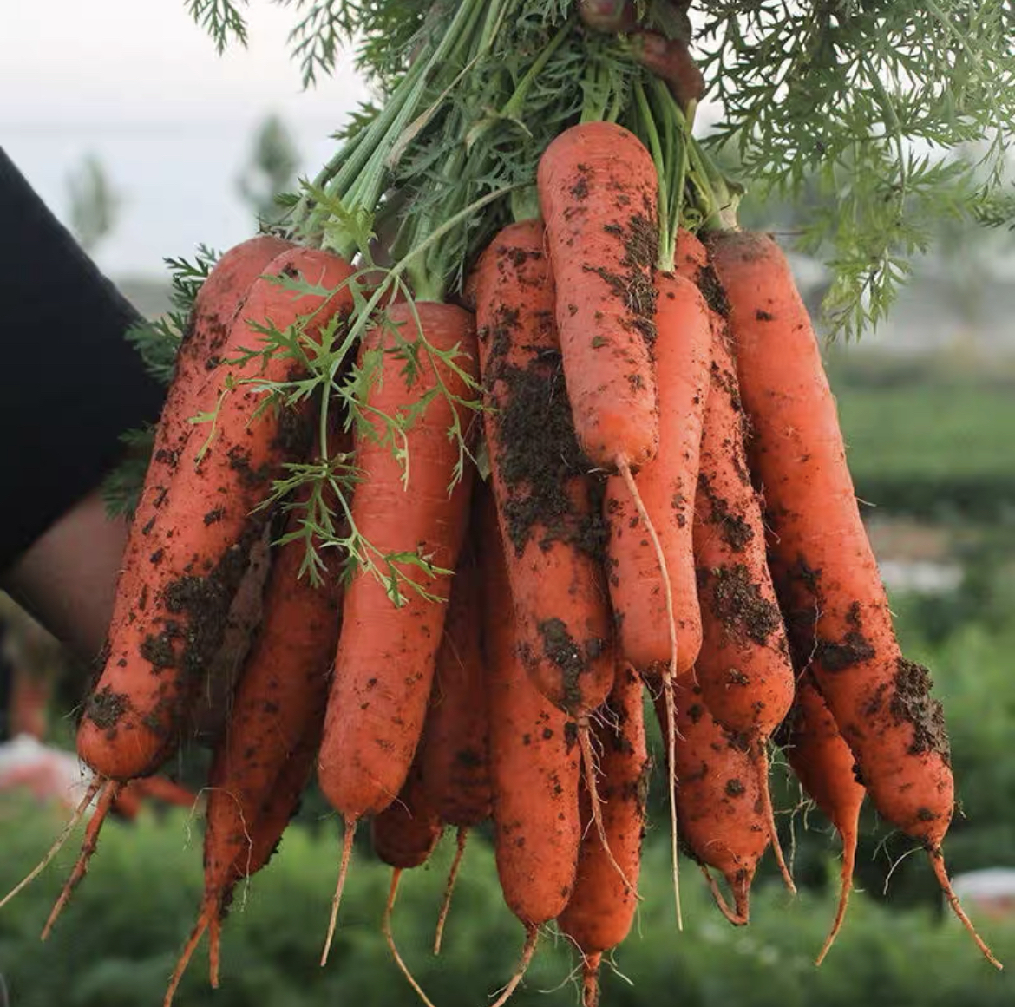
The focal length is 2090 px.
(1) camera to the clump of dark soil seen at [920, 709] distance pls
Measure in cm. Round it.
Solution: 60 centimetres.
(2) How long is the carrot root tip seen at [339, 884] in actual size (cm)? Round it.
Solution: I'd guess 4 centimetres.
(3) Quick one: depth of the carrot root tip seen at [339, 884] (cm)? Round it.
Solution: 58 centimetres from the camera.
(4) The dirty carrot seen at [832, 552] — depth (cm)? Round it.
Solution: About 61 centimetres from the camera.
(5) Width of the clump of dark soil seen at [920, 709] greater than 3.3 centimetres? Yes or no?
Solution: No
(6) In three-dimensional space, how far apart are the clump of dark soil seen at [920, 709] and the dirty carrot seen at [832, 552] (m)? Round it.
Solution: Best guess: 0.05 metres.
